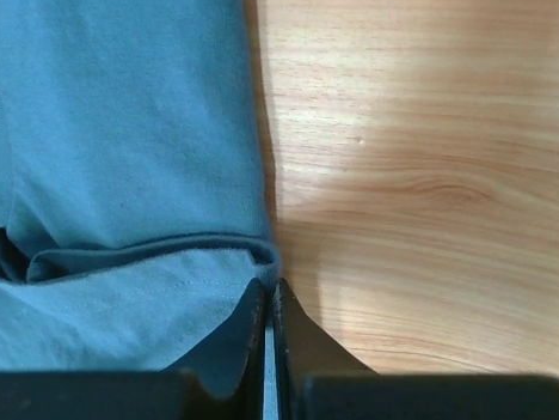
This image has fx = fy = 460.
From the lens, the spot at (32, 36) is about 14.0 centimeters away.
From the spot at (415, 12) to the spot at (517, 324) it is 9.1 centimeters.
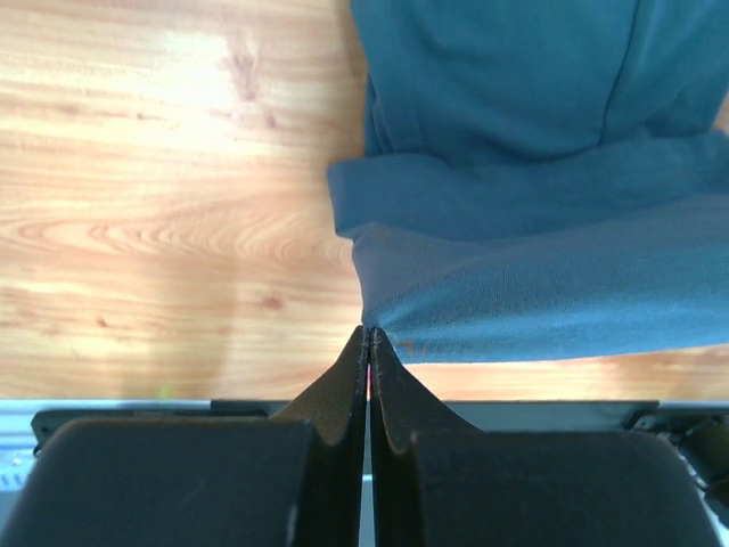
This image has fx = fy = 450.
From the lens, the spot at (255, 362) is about 38.8 centimeters away.
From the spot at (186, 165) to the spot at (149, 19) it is 8.2 centimeters.
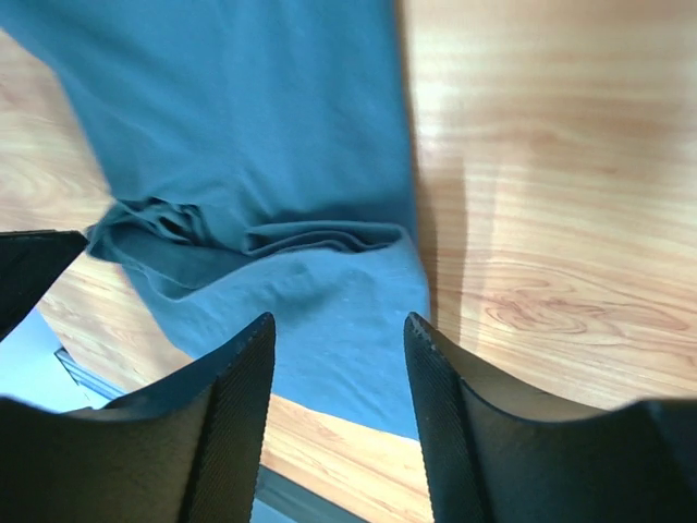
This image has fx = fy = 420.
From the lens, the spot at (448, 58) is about 16.1 centimeters away.
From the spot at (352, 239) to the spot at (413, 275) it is 3.7 centimeters.
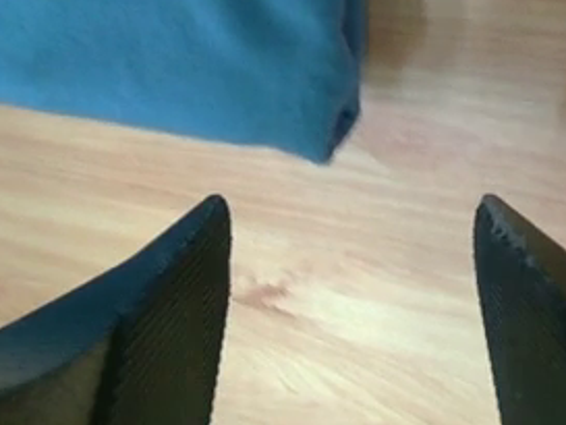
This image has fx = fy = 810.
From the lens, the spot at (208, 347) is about 13.1 centimeters away.
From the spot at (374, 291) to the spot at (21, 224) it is 13.3 centimeters.
